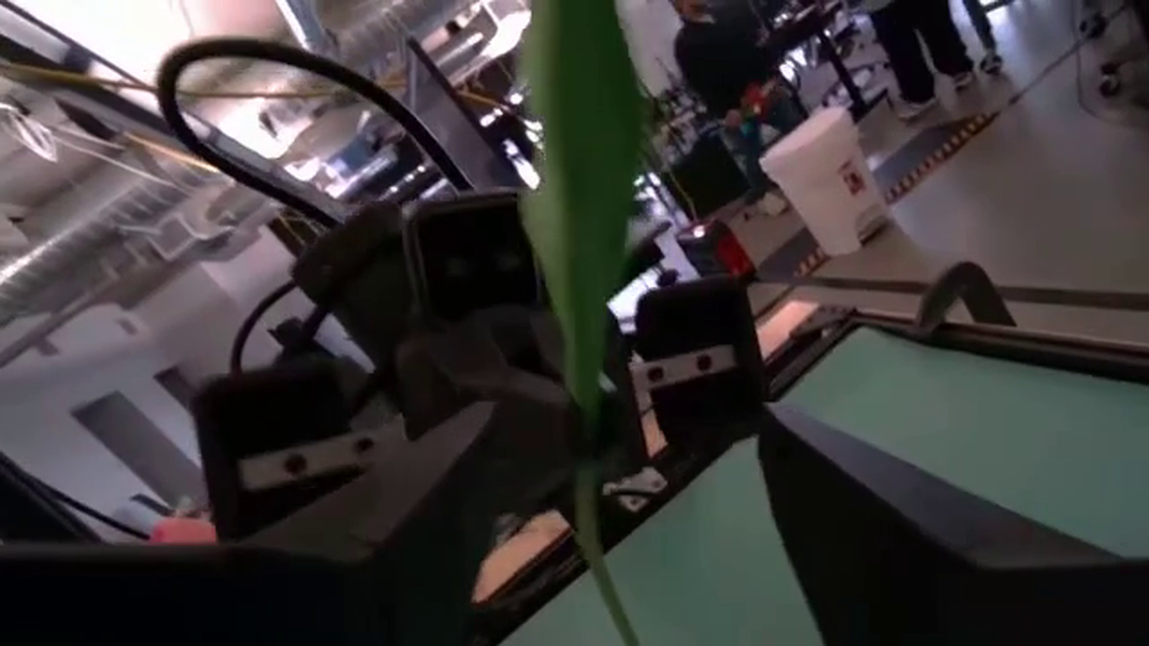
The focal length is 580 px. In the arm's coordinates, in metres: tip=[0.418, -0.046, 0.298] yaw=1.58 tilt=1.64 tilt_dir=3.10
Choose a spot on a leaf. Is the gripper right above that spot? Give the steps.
Leaf: at (578, 216)
Going straight down, the gripper lands at: (636, 423)
Gap right in the picture ≈ 0.016 m (as if seen from straight overhead; perspective puts the point's pixel left of the landing spot)
Gap up in the picture ≈ -0.011 m (as if seen from straight overhead; perspective puts the point's pixel above the landing spot)
Picture right, in the arm's axes = (cos(yaw), sin(yaw)) = (cos(1.58), sin(1.58)) = (-0.009, 1.000)
Picture up, in the arm's axes = (-sin(yaw), cos(yaw)) = (-1.000, -0.009)
Move = gap right * picture right + gap up * picture up = 0.016 * (-0.009, 1.000) + (-0.011) * (-1.000, -0.009) = (0.011, 0.016) m
Target = tip + move = (0.418, -0.046) + (0.011, 0.016) = (0.429, -0.030) m
Distance to move = sqrt(0.011^2 + 0.016^2) = 0.019 m
Lined up (within 0.02 m)? 0.019 < 0.02, so yes
